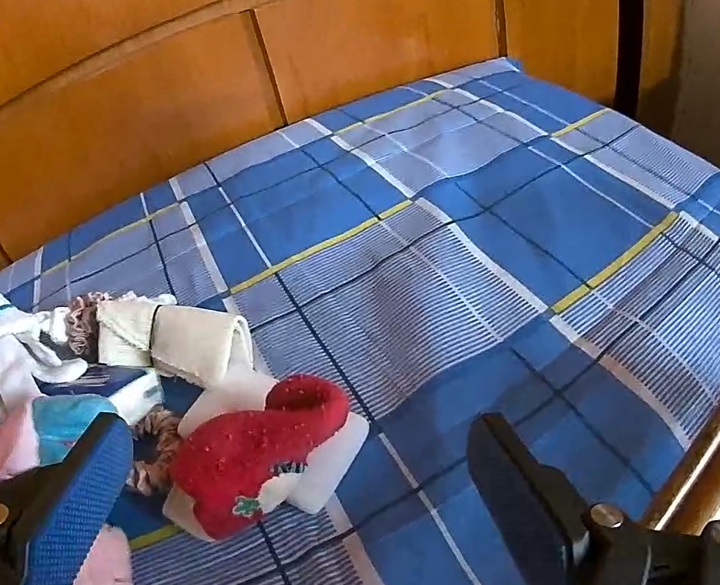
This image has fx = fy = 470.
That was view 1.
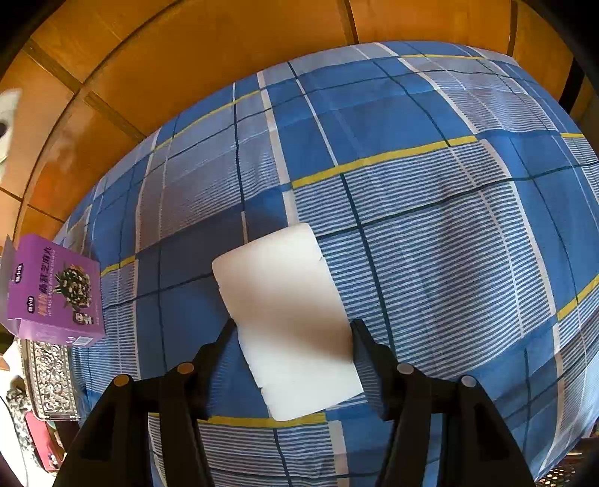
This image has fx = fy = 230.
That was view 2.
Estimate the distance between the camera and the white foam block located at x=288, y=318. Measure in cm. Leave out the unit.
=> 11.2
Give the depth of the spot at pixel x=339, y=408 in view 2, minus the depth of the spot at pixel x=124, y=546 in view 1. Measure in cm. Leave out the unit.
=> -8.2
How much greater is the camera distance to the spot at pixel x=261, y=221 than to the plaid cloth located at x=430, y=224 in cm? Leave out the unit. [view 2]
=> 3.7
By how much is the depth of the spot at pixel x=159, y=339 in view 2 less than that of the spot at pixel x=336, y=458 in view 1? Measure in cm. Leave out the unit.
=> 5.8
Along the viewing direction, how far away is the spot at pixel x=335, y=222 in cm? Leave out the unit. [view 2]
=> 14.8
